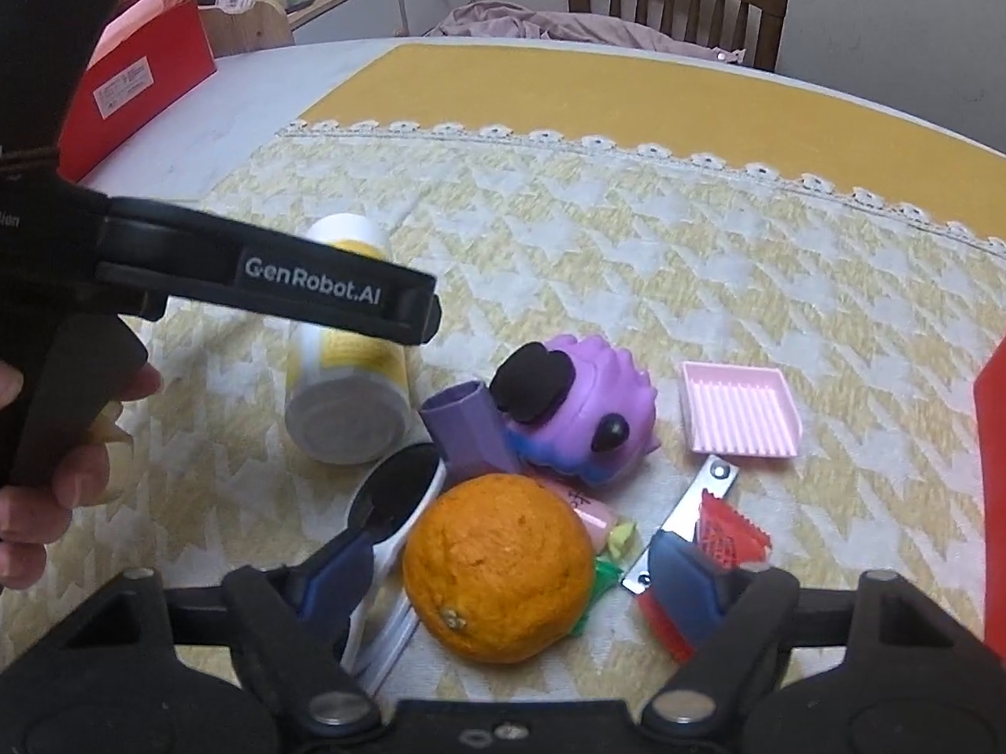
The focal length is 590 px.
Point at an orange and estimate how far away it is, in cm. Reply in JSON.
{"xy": [497, 559], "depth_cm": 13.9}
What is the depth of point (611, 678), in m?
0.165
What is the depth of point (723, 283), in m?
0.264
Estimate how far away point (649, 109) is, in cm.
37.5
